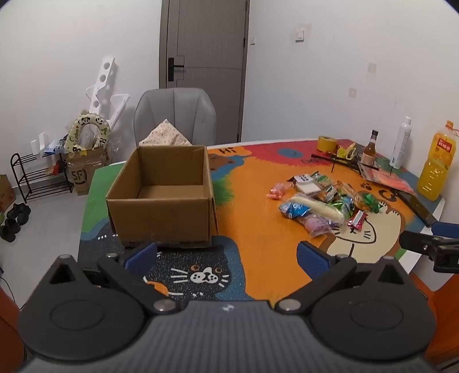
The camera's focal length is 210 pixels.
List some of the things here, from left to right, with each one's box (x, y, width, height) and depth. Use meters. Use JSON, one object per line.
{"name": "brown cardboard box", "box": [66, 147, 44, 48], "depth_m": 1.512}
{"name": "brown cardboard box", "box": [106, 146, 111, 99], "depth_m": 0.458}
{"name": "gray leather chair", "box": [134, 88, 82, 58], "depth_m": 1.174}
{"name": "packaged snack", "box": [266, 183, 25, 17], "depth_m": 0.472}
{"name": "packaged snack", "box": [279, 202, 31, 17], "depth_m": 0.407}
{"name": "packaged snack", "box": [287, 194, 58, 30], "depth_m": 0.404}
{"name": "packaged snack", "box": [287, 174, 36, 23], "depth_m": 0.498}
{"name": "packaged snack", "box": [297, 214, 35, 23], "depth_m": 0.362}
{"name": "yellow tape roll", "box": [317, 136, 20, 17], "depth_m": 0.757}
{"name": "packaged snack", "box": [335, 180, 34, 31], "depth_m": 0.441}
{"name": "packaged snack", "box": [347, 209, 20, 22], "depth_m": 0.393}
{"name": "brown glass bottle", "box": [361, 130, 17, 36], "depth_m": 0.656}
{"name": "packaged snack", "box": [363, 193, 17, 20], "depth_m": 0.429}
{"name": "white spray can", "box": [389, 117, 22, 52], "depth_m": 0.711}

